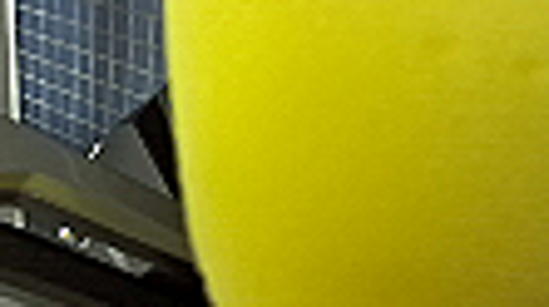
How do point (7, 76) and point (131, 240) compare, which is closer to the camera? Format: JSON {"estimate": "point (131, 240)"}
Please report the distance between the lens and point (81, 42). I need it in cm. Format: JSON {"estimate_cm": 89.0}
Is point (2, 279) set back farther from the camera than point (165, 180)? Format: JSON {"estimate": false}
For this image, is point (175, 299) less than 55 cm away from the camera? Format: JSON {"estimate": true}
